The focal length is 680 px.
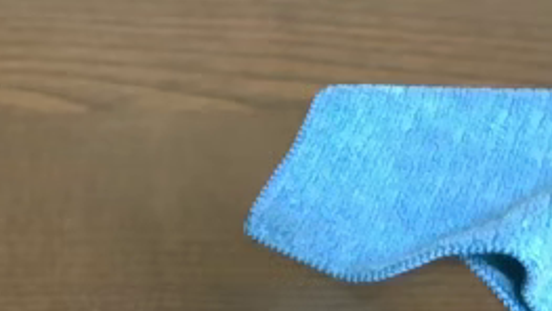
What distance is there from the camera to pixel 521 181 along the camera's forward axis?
0.934 ft

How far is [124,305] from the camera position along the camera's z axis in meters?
0.241

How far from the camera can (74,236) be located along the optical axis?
26.1cm

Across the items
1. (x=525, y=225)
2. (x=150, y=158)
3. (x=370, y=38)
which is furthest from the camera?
(x=370, y=38)

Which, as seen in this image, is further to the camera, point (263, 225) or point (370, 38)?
point (370, 38)

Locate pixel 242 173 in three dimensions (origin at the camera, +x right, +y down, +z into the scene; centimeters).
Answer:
(-1.4, 0.8, 28.8)

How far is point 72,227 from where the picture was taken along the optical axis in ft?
0.864

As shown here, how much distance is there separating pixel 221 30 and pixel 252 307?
0.536 ft

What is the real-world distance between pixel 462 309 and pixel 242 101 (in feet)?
0.449

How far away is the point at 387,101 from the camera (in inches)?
12.47

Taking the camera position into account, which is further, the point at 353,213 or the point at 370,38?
the point at 370,38

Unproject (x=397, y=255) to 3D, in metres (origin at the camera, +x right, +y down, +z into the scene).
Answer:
(0.047, 0.039, 0.261)

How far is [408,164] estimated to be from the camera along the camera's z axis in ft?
0.955

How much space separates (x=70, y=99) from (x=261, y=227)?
0.113 meters

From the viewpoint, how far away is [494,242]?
25.4 cm

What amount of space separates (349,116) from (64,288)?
0.144m

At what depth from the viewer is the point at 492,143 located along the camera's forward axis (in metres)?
0.299

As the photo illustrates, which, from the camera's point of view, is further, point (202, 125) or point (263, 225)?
point (202, 125)

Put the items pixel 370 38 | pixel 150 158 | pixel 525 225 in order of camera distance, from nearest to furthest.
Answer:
pixel 525 225 < pixel 150 158 < pixel 370 38

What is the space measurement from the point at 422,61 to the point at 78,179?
17.8cm

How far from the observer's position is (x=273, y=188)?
11.09 inches

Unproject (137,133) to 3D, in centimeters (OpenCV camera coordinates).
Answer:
(-6.1, -0.9, 30.1)
